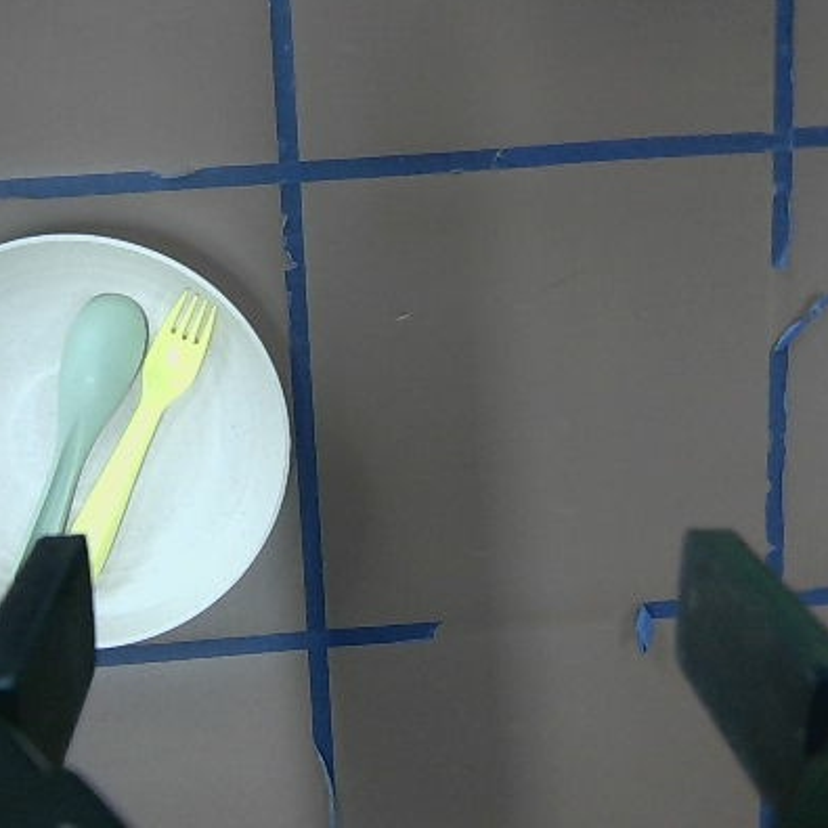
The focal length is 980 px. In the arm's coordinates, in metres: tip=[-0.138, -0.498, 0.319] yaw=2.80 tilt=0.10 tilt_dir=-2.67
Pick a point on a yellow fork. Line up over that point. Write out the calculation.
Yellow fork: pixel (149, 430)
Where the gripper would land: (306, 314)
Gap right in the picture ~ -0.077 m
Gap up in the picture ~ -0.053 m
Picture right, in the arm's axes = (cos(yaw), sin(yaw)) = (cos(2.80), sin(2.80)) = (-0.942, 0.335)
Picture up, in the arm's axes = (-sin(yaw), cos(yaw)) = (-0.335, -0.942)
Move = gap right * picture right + gap up * picture up = -0.077 * (-0.942, 0.335) + (-0.053) * (-0.335, -0.942) = (0.090, 0.024) m
Target = tip + move = (-0.138, -0.498) + (0.090, 0.024) = (-0.048, -0.474) m
Length of the move = sqrt(0.090**2 + 0.024**2) = 0.093 m
Lined up before the move (within 0.02 m)? 0.093 >= 0.02, so no
